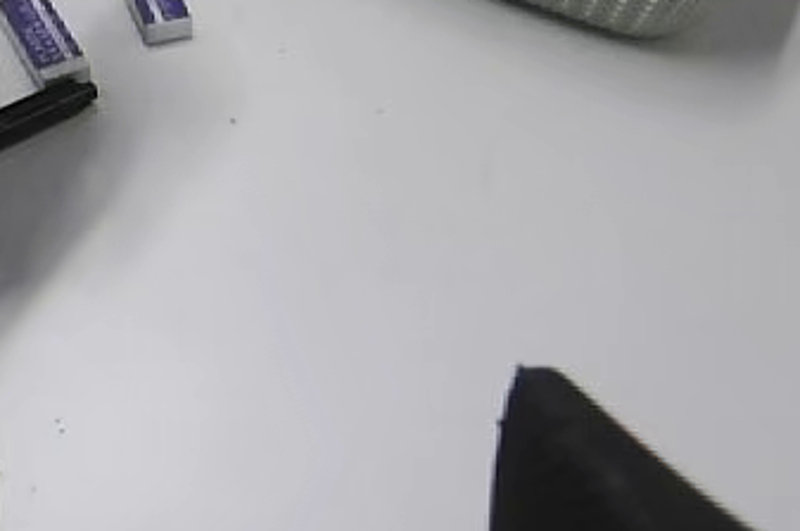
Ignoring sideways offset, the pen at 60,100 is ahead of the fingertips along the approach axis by 319 millimetres.
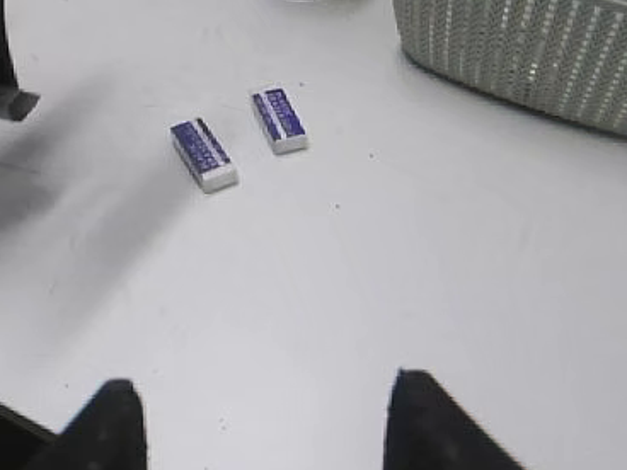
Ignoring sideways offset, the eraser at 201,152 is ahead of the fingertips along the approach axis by 349 millimetres.
